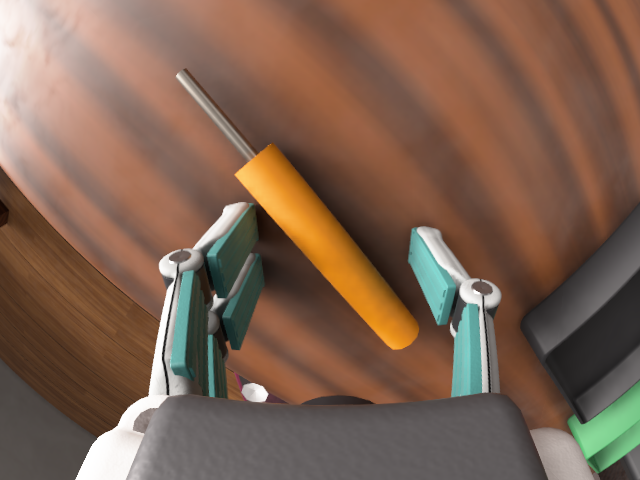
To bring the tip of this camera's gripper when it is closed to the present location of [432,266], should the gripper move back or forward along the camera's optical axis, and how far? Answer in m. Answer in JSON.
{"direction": "back", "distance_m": 0.020}

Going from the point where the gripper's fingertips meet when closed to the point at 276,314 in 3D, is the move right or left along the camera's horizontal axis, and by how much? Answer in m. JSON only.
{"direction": "left", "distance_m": 0.030}

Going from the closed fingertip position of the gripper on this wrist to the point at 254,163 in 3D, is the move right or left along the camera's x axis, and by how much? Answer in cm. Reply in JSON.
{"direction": "left", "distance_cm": 3.0}

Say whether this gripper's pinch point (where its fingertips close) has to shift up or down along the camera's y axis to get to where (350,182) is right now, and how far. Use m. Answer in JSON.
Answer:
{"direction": "up", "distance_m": 0.034}

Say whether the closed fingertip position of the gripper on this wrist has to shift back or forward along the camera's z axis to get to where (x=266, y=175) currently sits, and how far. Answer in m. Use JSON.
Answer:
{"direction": "back", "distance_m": 0.020}

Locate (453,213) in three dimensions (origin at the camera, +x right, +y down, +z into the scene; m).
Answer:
(0.062, -0.012, 0.136)

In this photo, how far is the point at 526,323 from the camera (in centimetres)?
15.6

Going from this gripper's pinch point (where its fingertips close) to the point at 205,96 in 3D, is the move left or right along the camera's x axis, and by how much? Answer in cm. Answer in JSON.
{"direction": "left", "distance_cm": 5.1}

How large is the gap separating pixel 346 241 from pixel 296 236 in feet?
0.069

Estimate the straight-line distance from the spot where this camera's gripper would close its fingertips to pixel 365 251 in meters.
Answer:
0.021

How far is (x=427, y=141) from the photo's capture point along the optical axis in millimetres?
122

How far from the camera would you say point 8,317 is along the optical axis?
139.4 centimetres

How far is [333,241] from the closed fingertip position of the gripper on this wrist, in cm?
1.1

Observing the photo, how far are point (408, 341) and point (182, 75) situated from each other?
0.517 feet

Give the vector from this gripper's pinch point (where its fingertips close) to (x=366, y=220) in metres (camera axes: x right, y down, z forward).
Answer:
(0.015, -0.018, 0.007)

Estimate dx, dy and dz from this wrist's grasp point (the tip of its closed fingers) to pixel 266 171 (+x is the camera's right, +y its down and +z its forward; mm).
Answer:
(-26, -34, -20)

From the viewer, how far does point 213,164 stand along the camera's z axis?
13.0cm

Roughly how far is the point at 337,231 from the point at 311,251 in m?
0.013

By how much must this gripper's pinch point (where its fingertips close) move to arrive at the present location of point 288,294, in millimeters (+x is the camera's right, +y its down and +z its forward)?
(-23, 19, 28)

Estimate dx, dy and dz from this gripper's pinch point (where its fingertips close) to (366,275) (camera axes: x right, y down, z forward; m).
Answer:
(0.014, 0.006, 0.000)
